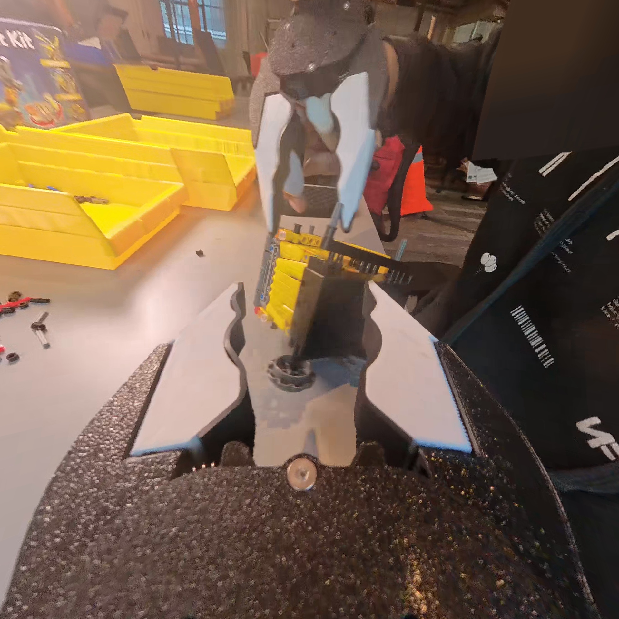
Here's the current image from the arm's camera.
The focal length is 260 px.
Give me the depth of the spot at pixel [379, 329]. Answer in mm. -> The depth is 99 mm.
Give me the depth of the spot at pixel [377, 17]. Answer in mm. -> The depth is 4163 mm.
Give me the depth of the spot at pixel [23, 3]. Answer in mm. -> The depth is 434 mm.
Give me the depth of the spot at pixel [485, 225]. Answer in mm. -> The depth is 270 mm.
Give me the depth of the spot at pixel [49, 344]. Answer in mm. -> The depth is 248 mm.
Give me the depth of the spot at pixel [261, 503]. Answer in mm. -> The depth is 48 mm.
